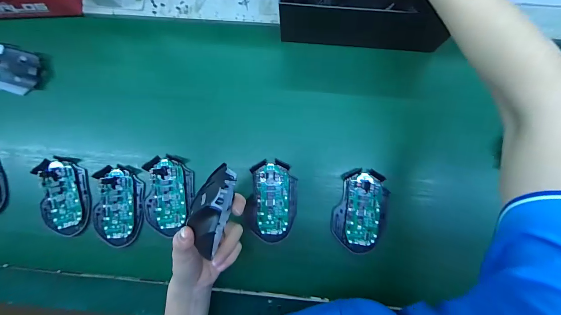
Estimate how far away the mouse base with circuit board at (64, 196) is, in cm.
39.9
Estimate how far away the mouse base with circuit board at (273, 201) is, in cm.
38.6
